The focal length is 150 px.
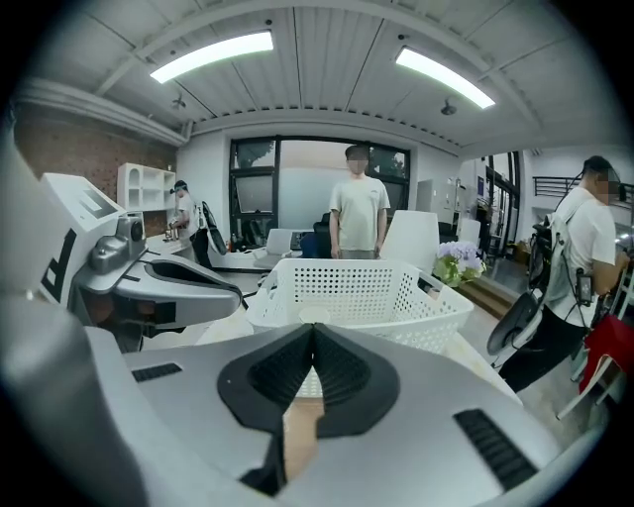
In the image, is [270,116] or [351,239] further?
[270,116]

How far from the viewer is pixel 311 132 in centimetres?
226.2

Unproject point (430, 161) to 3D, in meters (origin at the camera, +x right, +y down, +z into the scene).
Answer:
(2.196, -1.748, 2.229)

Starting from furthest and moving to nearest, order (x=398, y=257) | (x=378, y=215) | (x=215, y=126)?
(x=215, y=126)
(x=378, y=215)
(x=398, y=257)

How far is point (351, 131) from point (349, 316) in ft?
9.466

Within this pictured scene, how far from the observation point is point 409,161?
2.479m

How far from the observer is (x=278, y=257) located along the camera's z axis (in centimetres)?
237.1

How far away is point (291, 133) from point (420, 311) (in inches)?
123.80

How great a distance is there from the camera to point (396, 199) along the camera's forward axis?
108.24 inches

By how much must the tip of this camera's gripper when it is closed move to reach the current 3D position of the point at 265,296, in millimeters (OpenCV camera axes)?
(-75, 19, 123)

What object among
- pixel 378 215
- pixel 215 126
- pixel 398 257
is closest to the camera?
pixel 398 257

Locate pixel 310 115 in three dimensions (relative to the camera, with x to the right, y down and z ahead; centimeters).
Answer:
(-10.5, -225.9, 196.4)

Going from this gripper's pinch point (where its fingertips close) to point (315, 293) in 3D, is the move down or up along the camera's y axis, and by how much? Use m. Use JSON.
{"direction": "down", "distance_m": 0.065}

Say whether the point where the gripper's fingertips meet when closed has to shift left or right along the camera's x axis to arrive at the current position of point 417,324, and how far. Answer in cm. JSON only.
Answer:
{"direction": "right", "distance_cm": 14.0}

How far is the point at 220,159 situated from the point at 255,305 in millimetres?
3069

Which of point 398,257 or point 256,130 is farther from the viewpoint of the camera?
point 256,130

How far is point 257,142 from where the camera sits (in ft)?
7.869

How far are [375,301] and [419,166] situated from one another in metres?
3.084

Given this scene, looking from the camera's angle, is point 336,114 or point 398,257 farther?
point 336,114

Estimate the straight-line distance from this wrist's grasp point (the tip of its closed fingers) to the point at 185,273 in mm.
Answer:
129

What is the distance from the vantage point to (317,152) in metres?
2.503

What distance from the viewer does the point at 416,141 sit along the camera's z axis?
6.938 ft

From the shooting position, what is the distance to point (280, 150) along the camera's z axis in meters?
2.467

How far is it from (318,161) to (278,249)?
5.783ft

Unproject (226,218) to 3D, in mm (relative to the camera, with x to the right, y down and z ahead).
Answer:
(-1726, -643, 2570)

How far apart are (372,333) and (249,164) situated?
326.8 centimetres

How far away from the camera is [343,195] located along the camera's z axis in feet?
4.114
